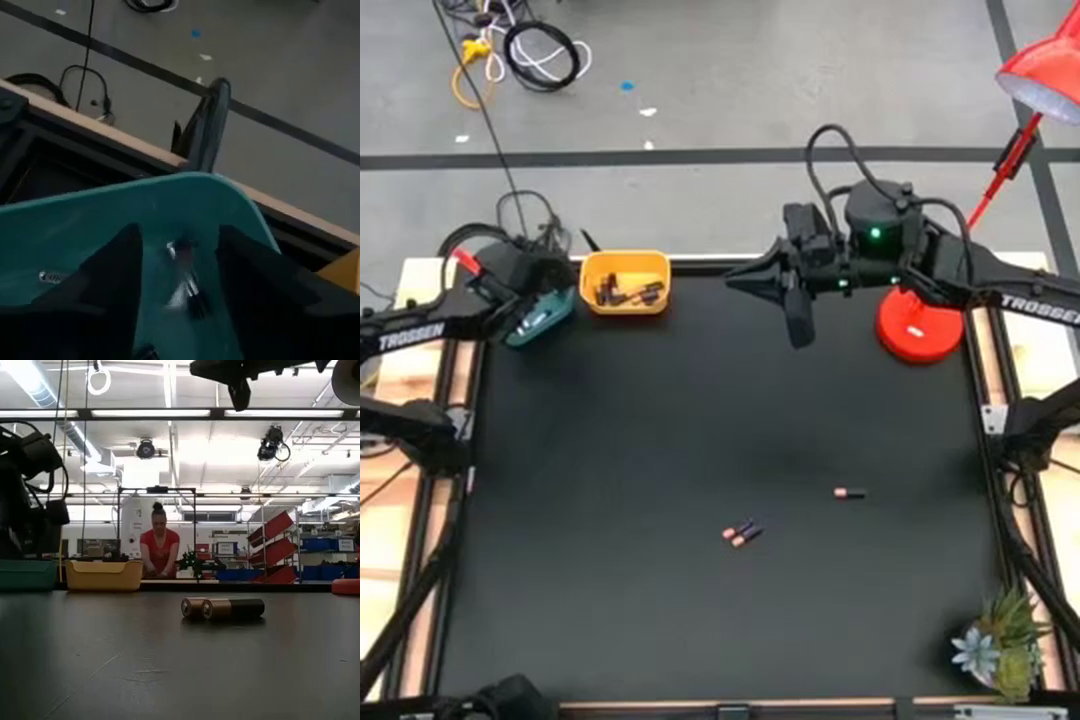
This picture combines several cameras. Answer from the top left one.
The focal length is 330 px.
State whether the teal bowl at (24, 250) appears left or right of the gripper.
Going by the photo, left.
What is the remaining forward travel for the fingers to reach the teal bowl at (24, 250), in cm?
About 3cm along the axis.
